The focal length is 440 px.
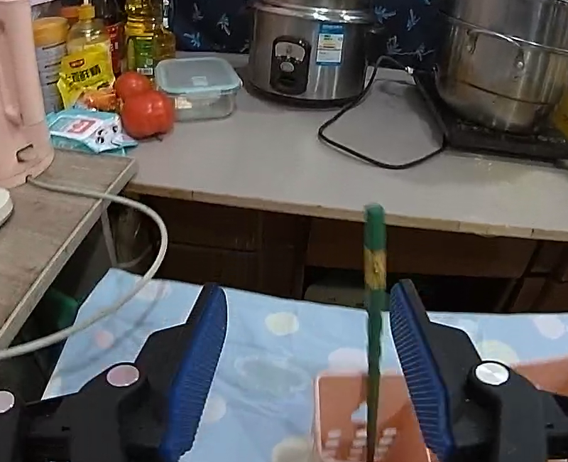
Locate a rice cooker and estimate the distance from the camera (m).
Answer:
(313, 46), 0.726 m

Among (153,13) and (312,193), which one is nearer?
(312,193)

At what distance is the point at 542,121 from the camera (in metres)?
0.690

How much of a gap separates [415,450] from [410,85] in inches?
36.54

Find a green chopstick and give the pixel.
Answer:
[373,334]

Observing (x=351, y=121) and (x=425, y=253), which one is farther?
(x=351, y=121)

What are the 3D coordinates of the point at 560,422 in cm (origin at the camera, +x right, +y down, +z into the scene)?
(5.2, 3.9, 6.6)

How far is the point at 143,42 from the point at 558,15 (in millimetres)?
779

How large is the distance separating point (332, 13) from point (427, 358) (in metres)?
0.741

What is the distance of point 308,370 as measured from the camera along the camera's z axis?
39.9cm

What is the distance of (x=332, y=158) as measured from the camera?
66.7cm

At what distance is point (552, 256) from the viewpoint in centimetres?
73.6

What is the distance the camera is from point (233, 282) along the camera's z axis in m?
0.828

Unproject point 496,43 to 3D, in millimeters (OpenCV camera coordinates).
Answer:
(345, -297, 598)

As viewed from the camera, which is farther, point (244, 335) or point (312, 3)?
point (312, 3)

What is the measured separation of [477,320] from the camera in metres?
0.449

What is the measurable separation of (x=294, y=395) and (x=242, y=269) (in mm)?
446

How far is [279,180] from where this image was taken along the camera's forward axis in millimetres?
607

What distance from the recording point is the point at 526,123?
683 millimetres
